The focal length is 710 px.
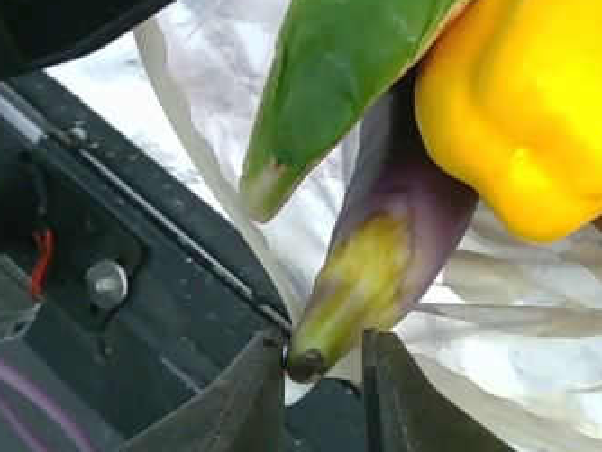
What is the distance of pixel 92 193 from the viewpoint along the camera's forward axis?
453mm

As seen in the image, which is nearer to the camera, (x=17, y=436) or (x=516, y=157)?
(x=516, y=157)

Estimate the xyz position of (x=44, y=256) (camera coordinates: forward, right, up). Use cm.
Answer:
(46.2, -16.3, -2.0)

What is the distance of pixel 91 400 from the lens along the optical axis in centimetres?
46.1

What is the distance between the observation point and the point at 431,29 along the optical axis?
0.527 ft

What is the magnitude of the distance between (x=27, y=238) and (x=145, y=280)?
0.084 metres

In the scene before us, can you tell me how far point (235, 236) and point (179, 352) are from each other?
8.1 centimetres

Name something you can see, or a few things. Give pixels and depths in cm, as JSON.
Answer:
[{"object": "long green pepper", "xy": [350, 18], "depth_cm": 15.6}, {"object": "yellow pepper", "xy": [575, 71], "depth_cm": 14.1}, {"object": "eggplant", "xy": [377, 242], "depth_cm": 15.7}]

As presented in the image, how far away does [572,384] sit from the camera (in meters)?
0.336

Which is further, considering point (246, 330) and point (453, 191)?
point (246, 330)

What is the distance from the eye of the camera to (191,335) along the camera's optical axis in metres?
0.428

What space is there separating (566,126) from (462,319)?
229 mm

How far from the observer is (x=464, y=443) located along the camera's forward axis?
0.272ft

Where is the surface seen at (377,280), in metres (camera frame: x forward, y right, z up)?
(0.152, 0.017, -0.012)

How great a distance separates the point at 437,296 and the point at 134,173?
0.202m

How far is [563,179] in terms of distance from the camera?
5.84 inches

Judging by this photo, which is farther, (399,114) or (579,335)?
(579,335)

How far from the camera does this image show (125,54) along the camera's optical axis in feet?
1.444
